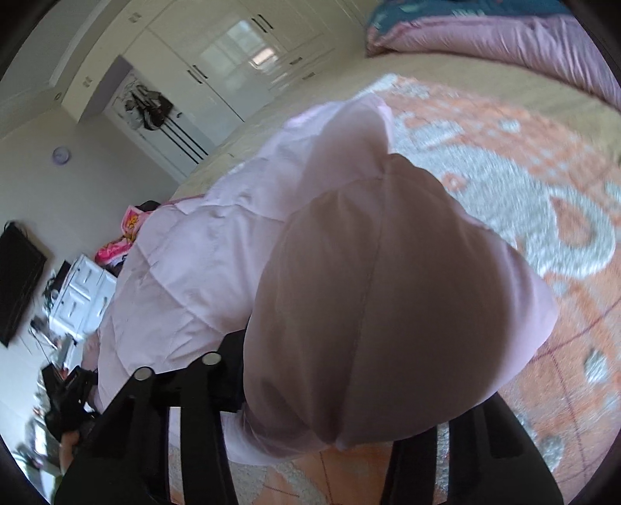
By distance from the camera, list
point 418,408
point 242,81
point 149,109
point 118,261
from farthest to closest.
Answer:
point 149,109 > point 242,81 > point 118,261 > point 418,408

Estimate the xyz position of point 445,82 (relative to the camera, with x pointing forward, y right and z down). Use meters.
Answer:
(0.276, 0.233, -0.294)

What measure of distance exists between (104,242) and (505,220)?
2498mm

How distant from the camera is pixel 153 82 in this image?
1.569 metres

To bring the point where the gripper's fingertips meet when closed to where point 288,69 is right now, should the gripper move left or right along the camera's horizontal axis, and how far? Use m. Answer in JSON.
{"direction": "left", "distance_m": 0.200}

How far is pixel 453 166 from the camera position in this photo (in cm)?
17.5

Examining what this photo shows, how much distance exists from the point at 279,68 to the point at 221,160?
1.697 meters

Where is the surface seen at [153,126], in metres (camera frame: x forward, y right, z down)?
(2.252, -1.999, -1.665)

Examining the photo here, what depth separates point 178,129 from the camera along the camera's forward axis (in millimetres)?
2447

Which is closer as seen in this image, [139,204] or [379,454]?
[379,454]

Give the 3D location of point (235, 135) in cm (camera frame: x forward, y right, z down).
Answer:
(116.0, -40.8, -66.3)

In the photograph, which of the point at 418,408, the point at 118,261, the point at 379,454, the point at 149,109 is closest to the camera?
the point at 418,408

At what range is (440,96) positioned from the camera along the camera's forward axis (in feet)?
0.833

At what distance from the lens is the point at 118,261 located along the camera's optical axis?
1.378 meters

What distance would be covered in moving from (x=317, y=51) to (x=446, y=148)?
2.397m

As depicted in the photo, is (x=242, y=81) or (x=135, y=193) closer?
(x=242, y=81)

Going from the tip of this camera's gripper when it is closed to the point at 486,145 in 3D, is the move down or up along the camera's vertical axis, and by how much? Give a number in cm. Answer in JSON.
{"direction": "up", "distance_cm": 14.0}

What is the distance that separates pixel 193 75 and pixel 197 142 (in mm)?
1070

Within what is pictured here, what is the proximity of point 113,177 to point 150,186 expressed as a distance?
56.3 cm

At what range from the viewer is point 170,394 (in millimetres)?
62

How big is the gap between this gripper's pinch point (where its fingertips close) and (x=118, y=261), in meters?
1.907

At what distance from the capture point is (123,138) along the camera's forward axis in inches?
87.49

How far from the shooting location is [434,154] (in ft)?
0.647

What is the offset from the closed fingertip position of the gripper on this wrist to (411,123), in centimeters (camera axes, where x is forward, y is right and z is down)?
(12.1, 13.1, -20.5)

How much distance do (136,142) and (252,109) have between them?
189.0 centimetres

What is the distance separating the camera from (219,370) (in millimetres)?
73

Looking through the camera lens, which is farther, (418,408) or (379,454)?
(379,454)
